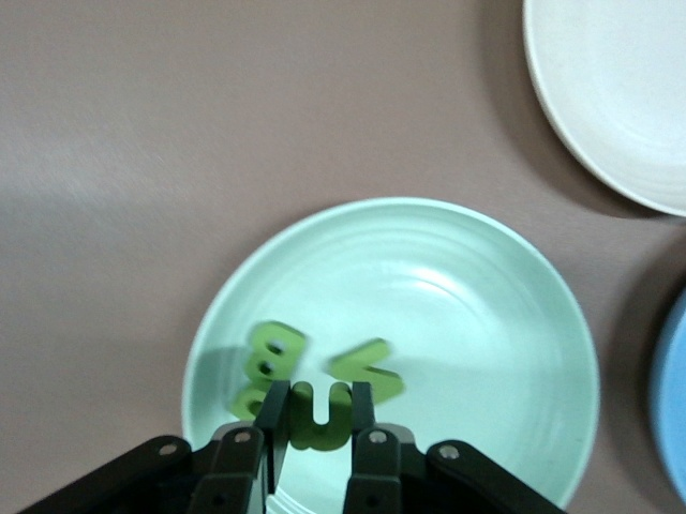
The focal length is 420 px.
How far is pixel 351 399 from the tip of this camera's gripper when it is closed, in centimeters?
2.2

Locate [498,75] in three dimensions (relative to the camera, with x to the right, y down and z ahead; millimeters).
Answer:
(79, -97, 215)

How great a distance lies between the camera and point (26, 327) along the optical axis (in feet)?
0.668

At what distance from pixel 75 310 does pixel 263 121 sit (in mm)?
132

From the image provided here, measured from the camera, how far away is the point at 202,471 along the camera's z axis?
0.109 m

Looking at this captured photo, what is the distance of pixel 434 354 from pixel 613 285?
0.109 meters

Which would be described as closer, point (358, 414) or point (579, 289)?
point (358, 414)

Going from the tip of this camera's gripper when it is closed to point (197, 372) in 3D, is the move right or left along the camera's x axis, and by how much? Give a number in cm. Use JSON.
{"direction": "left", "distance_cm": 5.5}

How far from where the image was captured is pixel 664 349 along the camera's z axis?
8.65 inches

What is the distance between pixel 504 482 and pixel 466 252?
121 millimetres

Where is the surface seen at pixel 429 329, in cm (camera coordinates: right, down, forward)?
(4.3, 3.5, 21.3)

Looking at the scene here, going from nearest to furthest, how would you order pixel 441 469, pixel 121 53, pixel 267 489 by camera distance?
pixel 441 469
pixel 267 489
pixel 121 53

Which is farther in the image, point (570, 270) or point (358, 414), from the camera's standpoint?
point (570, 270)

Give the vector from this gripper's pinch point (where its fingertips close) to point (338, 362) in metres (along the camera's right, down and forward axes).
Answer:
(0.006, -0.012, 0.043)

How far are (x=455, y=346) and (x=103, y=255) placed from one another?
0.183 m

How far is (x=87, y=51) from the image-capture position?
19.7 centimetres

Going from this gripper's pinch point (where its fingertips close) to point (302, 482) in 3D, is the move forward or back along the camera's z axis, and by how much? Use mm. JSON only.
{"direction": "forward", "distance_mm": 48}

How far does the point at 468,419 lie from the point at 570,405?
0.052m

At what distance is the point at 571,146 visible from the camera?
7.92 inches

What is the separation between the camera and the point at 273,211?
0.210 m

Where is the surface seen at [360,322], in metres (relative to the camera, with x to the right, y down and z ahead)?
(0.007, 0.031, 0.210)

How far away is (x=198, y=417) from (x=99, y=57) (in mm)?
177

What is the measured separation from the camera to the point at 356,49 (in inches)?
8.18

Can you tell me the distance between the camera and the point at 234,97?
204mm

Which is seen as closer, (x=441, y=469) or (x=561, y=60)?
(x=441, y=469)

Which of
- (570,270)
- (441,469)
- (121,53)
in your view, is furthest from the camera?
(570,270)

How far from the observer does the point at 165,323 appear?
0.687 ft
